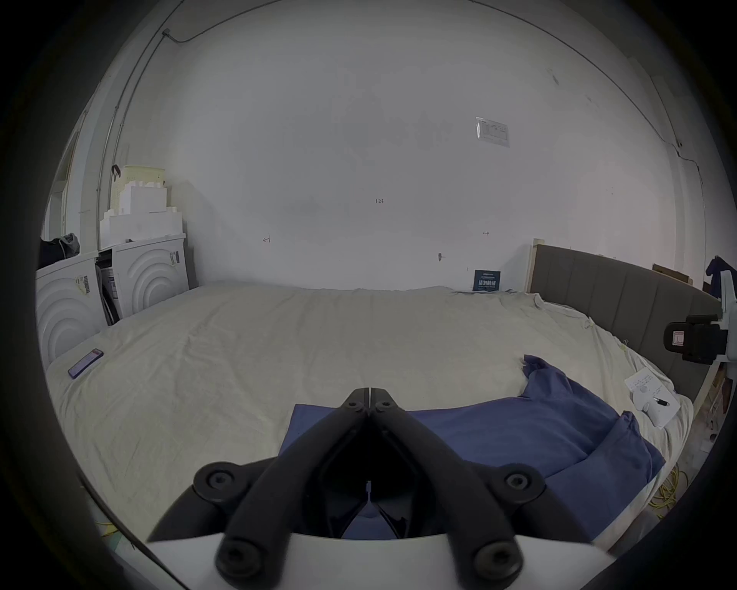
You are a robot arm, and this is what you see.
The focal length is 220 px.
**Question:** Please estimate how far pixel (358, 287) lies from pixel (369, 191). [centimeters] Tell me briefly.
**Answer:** That's roughly 52.6 cm.

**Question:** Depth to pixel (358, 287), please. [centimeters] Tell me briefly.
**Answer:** Close to 120.2 cm.

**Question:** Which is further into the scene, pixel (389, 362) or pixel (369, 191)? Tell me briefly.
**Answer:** It's pixel (369, 191).

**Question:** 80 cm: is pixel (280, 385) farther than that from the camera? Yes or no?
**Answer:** no

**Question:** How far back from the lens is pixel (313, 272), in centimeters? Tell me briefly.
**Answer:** The camera is 118.8 cm from pixel (313, 272).

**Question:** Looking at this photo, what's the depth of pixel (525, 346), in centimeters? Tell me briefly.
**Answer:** 52.5 cm from the camera.

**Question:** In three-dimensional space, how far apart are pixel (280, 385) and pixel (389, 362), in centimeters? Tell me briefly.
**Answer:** That's roughly 24.7 cm.

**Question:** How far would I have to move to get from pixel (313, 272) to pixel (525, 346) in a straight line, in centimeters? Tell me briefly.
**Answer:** roughly 105.8 cm

